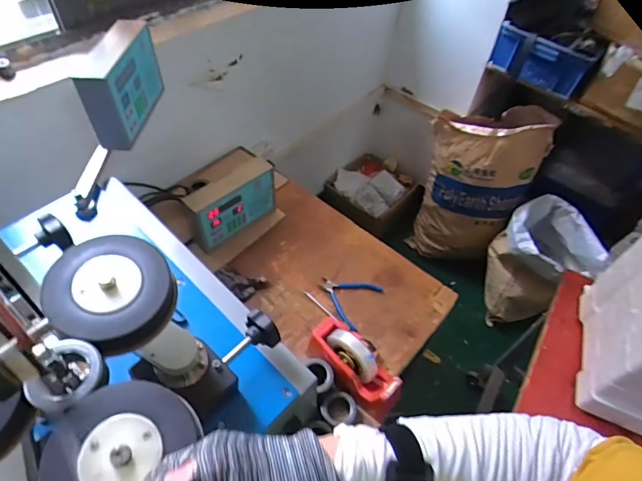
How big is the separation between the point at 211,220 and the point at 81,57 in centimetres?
42.6

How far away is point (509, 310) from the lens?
1.610 meters

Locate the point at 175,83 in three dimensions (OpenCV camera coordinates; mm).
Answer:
(-350, -377, 1014)

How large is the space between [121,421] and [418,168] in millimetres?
1616

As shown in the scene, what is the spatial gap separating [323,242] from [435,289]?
30.1 cm

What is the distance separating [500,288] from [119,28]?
4.832 feet

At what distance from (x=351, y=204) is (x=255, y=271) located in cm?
85.1

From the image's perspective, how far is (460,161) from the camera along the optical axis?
1461mm

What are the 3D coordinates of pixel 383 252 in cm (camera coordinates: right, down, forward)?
(15.8, 3.1, 106.9)

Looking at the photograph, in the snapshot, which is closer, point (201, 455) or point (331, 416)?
point (201, 455)

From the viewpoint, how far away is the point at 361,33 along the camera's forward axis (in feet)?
5.635

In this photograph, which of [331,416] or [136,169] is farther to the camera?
[136,169]

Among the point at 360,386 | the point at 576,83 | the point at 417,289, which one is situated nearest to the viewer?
the point at 360,386

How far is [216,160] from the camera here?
124.6 cm

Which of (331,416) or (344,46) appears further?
(344,46)

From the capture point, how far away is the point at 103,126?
2.495ft

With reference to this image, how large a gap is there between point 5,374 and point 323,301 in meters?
0.669

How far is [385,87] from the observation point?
1.738 meters

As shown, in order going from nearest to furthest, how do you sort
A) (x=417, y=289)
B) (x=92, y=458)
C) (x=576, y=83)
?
(x=92, y=458) < (x=417, y=289) < (x=576, y=83)

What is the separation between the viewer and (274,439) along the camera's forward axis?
30.9 cm

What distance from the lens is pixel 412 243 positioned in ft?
6.223

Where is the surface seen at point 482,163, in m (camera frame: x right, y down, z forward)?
(0.541, -0.258, 1.413)

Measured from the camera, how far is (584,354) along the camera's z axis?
0.854 meters
